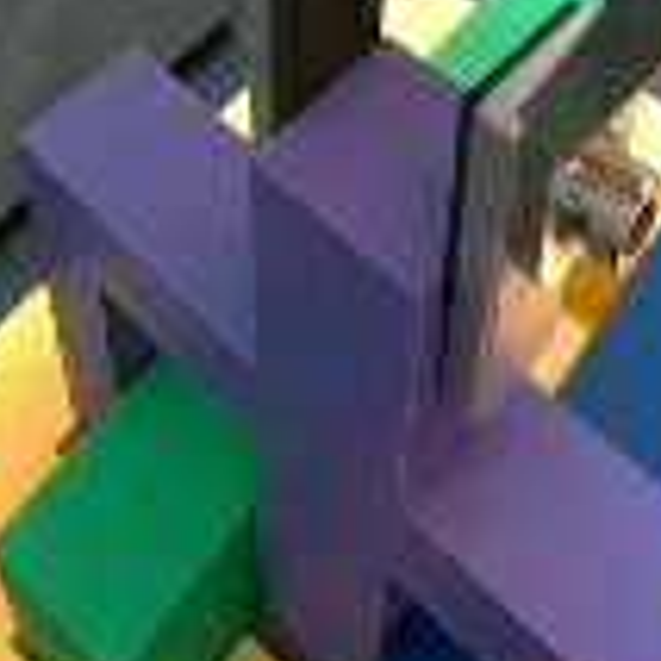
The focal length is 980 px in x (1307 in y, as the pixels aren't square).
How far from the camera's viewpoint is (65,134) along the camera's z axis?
0.192 meters

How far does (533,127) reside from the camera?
0.362 feet

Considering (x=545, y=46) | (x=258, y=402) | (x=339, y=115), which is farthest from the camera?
(x=258, y=402)

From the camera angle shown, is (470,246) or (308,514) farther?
(308,514)

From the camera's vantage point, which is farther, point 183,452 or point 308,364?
point 183,452

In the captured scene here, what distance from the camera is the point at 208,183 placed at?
18.5cm

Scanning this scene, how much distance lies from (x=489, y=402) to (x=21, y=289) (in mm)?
245

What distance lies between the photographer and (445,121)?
0.140 metres

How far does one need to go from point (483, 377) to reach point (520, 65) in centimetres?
3.1

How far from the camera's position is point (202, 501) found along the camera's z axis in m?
0.191

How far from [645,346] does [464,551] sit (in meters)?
0.088

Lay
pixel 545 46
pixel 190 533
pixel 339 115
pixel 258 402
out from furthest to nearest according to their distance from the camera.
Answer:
pixel 190 533
pixel 258 402
pixel 339 115
pixel 545 46

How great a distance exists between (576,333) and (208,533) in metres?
0.141

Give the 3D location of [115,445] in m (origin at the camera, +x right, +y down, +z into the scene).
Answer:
(-0.044, 0.018, 0.200)

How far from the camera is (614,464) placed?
0.152m

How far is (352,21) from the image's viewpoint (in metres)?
0.145

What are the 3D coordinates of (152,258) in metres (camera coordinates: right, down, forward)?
(-0.031, -0.009, 0.175)

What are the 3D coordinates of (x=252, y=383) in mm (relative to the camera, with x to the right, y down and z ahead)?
(-13, 7, 166)

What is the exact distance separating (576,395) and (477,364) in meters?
0.084

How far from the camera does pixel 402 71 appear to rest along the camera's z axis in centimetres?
14.6

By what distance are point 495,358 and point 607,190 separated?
0.080ft

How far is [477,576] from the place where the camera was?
0.141 m

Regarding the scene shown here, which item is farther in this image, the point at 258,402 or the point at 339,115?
the point at 258,402
